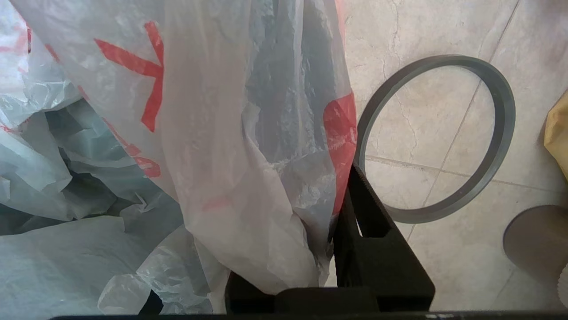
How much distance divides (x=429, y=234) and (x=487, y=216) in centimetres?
11.5

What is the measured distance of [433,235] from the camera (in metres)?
0.492

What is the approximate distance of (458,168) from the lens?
45.2cm

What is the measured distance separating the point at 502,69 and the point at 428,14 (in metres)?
0.154

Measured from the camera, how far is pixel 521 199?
1.667ft

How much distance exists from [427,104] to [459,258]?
0.321 meters

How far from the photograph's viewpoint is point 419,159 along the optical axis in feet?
1.398

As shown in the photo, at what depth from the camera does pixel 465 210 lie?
487 millimetres

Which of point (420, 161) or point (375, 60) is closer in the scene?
point (375, 60)

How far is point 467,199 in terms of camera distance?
470mm

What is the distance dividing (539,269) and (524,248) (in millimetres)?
37

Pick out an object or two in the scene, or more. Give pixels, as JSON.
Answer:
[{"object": "grey plastic hoop", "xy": [466, 146]}]

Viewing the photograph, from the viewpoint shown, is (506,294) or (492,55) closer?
(492,55)

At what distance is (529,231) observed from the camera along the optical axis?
1.653 ft

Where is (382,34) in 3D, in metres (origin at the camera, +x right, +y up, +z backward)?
(0.113, 0.148, -0.333)

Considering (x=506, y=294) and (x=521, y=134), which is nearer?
(x=521, y=134)

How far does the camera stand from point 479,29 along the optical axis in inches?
14.03

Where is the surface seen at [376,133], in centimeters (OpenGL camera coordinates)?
(12.4, 3.8, -39.1)
